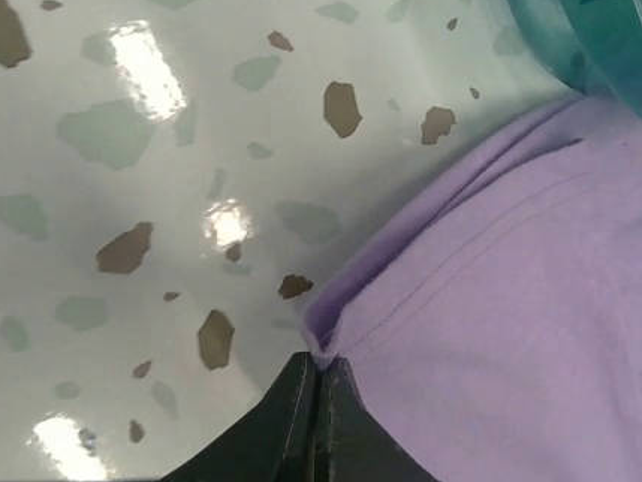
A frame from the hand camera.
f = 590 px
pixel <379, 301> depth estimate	21 cm
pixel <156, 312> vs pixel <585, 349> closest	pixel <156, 312>
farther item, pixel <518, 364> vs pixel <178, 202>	pixel <518, 364>
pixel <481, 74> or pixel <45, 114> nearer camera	pixel <45, 114>
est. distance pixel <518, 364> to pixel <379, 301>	7 cm
